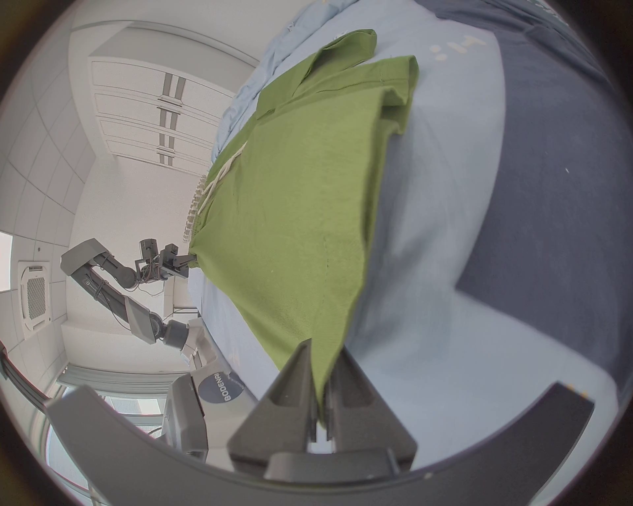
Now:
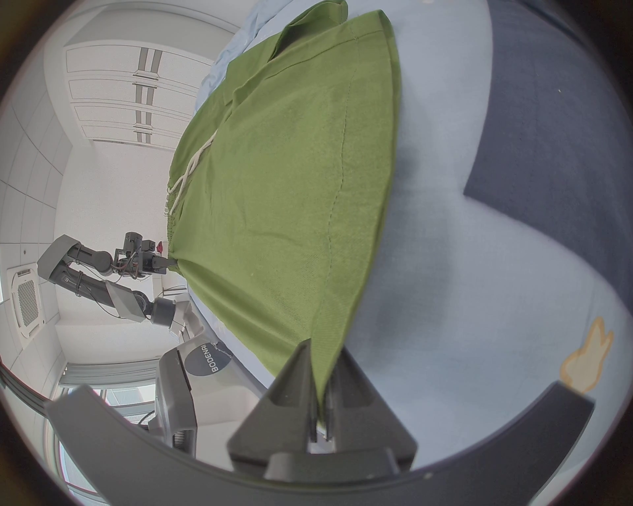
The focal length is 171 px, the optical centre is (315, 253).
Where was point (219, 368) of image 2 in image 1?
[231, 397]
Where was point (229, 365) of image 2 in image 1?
[241, 395]
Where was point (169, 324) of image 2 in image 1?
[181, 347]
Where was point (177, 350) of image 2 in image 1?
[191, 376]
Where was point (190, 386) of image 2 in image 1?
[203, 412]
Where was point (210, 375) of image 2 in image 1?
[222, 403]
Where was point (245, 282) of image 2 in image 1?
[264, 328]
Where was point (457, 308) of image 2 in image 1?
[439, 374]
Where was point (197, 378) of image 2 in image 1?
[210, 405]
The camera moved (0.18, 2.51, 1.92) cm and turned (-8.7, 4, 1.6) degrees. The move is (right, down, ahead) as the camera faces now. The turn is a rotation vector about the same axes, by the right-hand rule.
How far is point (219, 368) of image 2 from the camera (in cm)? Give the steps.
In image 1: (231, 397)
Lens distortion: too large to triangulate
Depth: about 19.0 cm
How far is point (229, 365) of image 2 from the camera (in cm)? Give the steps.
In image 1: (241, 395)
Lens distortion: too large to triangulate
Depth: about 19.7 cm
